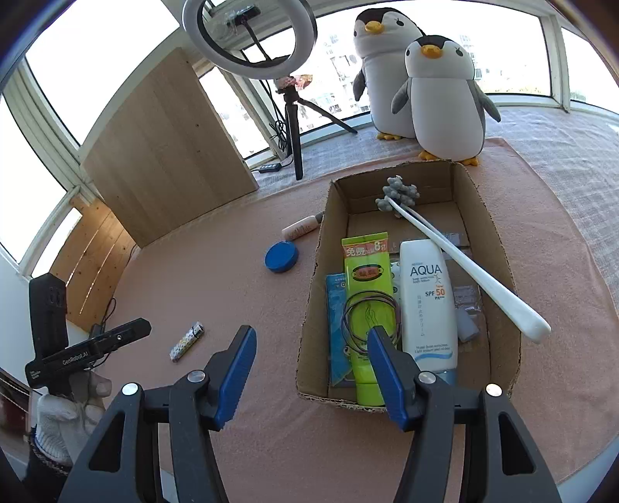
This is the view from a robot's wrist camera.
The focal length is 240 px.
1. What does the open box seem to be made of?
Cardboard
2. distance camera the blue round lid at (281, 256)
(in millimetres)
334 mm
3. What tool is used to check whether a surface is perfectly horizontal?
A spirit level
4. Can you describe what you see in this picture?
I see my black grippers with blue pads in front of a table by the windows, with an open box of toiletries, a few small items, two penguin figures and a ring light on a tripod.
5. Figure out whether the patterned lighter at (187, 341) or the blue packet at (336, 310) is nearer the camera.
The blue packet
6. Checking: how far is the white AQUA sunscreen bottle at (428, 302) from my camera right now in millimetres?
171 mm
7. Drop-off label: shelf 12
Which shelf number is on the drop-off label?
Shelf 12
